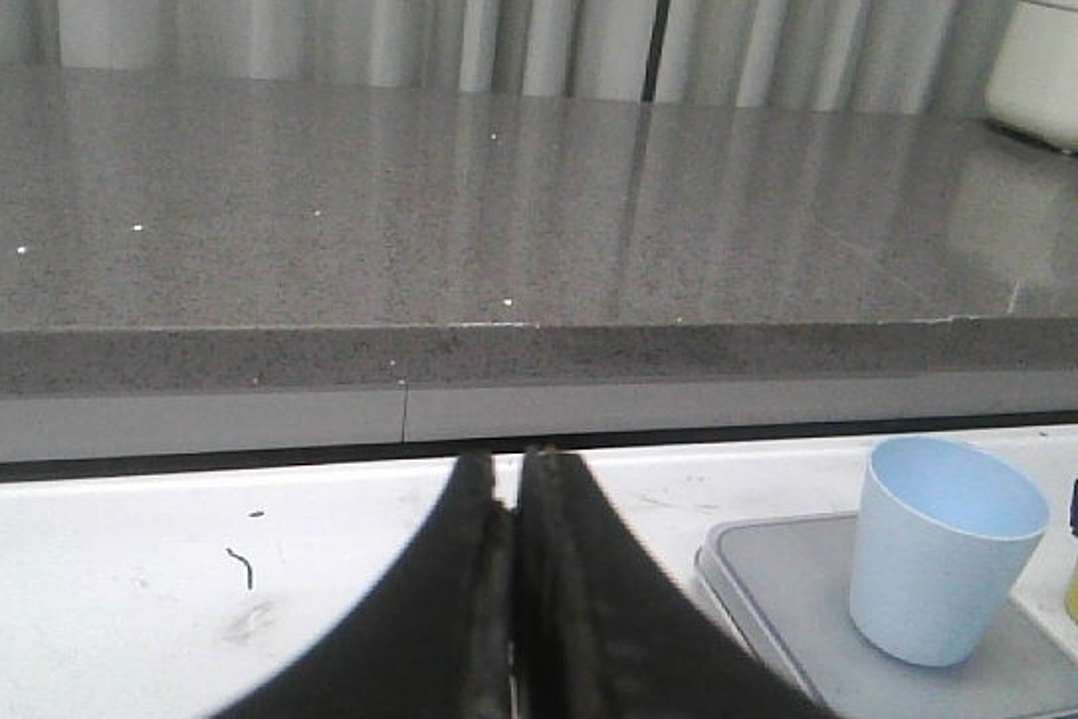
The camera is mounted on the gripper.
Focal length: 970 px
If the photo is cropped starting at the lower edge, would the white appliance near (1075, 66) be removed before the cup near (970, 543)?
No

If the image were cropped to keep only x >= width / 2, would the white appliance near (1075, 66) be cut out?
No

